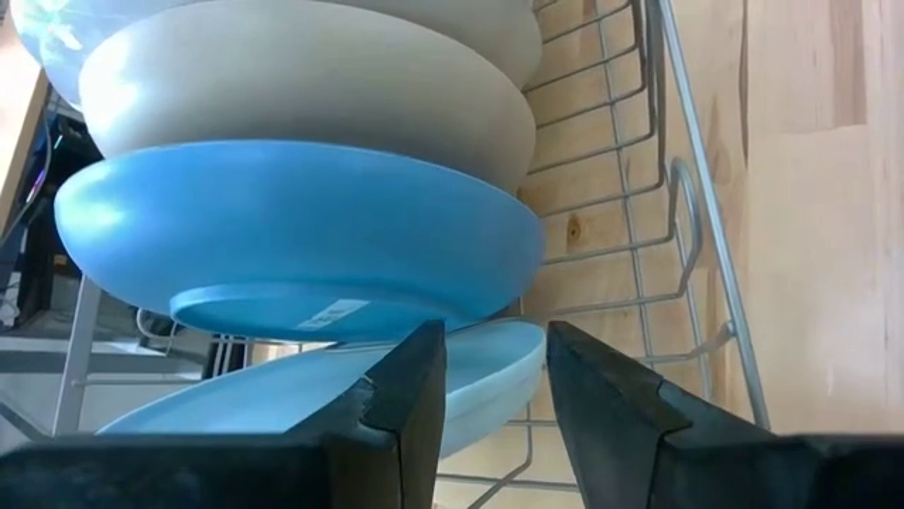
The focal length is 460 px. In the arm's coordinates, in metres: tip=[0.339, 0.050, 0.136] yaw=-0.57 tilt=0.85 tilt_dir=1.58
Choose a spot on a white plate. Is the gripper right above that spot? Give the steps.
White plate: pixel (236, 69)
Spot straight below the gripper: (633, 377)
Offset right in the picture ≈ -0.062 m
Offset up in the picture ≈ 0.078 m
Picture right, in the arm's axes = (cos(yaw), sin(yaw)) = (cos(-0.57), sin(-0.57)) = (0.842, -0.540)
Picture up, in the arm's axes = (-sin(yaw), cos(yaw)) = (0.540, 0.842)
Move = offset right × picture right + offset up × picture up = -0.062 × (0.842, -0.540) + 0.078 × (0.540, 0.842) = (-0.010, 0.099) m
New position = tip + move = (0.339, 0.050) + (-0.010, 0.099) = (0.329, 0.149) m
Length of the move = √((-0.010)² + 0.099²) = 0.100 m
Lined up (within 0.02 m)? 0.100 ≥ 0.02, so no
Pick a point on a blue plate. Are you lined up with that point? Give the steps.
Blue plate: pixel (269, 239)
Spot straight below the gripper: (633, 377)
Offset right in the picture ≈ -0.060 m
Offset up in the picture ≈ 0.030 m
Picture right, in the arm's axes = (cos(yaw), sin(yaw)) = (cos(-0.57), sin(-0.57)) = (0.842, -0.540)
Picture up, in the arm's axes = (-sin(yaw), cos(yaw)) = (0.540, 0.842)
Move = offset right × picture right + offset up × picture up = -0.060 × (0.842, -0.540) + 0.030 × (0.540, 0.842) = (-0.034, 0.058) m
New position = tip + move = (0.339, 0.050) + (-0.034, 0.058) = (0.305, 0.108) m
Length of the move = √((-0.034)² + 0.058²) = 0.067 m
Lined up (within 0.02 m)? 0.067 ≥ 0.02, so no
